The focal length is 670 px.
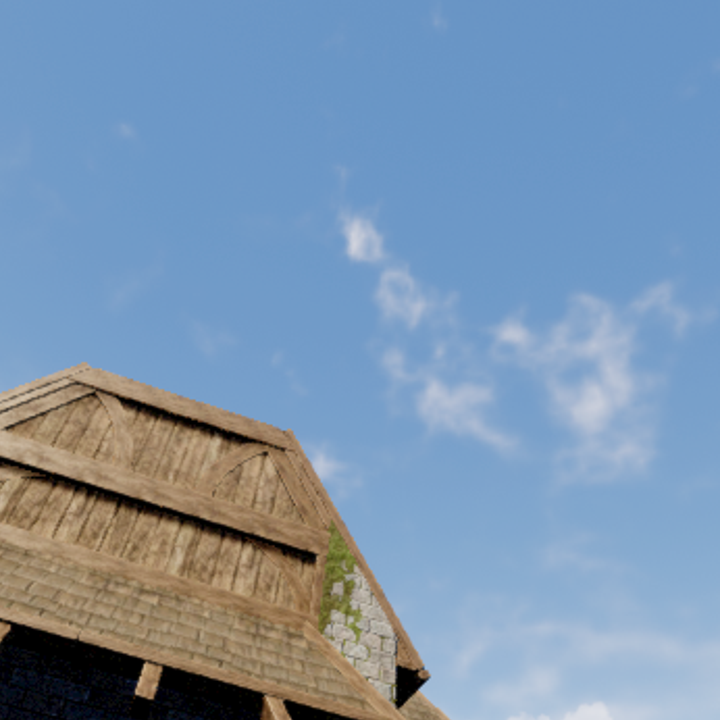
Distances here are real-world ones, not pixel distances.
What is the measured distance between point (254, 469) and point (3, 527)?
321cm

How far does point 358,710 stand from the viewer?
5523 mm

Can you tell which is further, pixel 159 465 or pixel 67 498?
pixel 159 465

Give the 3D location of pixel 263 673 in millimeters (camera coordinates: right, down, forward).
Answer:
(-890, 2894, 5658)

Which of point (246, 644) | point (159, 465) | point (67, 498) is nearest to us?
point (246, 644)

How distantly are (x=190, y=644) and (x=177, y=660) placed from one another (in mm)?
434

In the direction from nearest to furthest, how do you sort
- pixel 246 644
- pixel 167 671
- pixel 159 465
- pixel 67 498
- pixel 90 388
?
1. pixel 167 671
2. pixel 246 644
3. pixel 67 498
4. pixel 159 465
5. pixel 90 388

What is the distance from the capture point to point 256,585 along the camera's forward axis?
283 inches

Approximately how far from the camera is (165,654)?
5.25 m

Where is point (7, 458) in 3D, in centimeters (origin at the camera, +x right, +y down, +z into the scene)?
(-407, 115, 717)

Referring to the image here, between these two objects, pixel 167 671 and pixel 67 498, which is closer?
pixel 167 671

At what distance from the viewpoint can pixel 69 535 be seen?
6781 millimetres

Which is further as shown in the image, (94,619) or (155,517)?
(155,517)

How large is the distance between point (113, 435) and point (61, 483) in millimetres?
1037

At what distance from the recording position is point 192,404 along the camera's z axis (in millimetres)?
9002

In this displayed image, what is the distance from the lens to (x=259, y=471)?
863 centimetres

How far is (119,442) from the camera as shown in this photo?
8.07m

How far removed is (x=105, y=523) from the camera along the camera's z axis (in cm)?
708

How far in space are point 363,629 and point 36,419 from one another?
15.6ft

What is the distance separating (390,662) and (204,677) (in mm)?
2443

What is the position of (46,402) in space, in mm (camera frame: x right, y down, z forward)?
(-4005, 571, 8119)

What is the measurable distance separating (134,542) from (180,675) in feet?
6.56

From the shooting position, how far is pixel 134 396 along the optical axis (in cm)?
872
